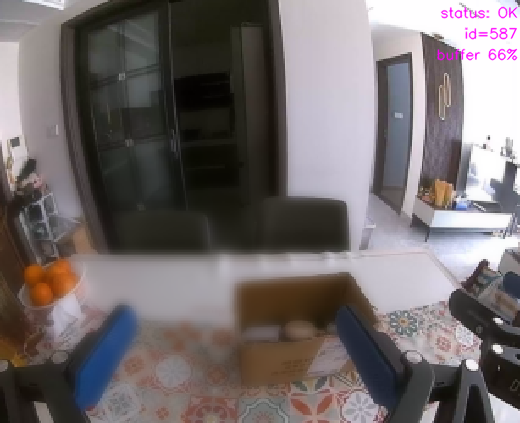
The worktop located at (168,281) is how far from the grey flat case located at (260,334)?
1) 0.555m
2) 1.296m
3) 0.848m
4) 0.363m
4
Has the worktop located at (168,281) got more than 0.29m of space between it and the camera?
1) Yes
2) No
1
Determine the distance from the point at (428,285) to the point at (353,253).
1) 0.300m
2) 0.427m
1
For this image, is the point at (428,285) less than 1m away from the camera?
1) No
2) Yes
2
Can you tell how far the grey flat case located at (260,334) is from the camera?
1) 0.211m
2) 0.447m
2
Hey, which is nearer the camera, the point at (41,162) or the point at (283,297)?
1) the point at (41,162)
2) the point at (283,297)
2
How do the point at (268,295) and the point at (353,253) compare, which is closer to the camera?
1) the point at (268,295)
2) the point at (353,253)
1
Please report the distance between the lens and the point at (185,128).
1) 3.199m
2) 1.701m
1
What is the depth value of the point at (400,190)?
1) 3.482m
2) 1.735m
1
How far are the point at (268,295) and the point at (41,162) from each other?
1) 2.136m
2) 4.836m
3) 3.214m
1
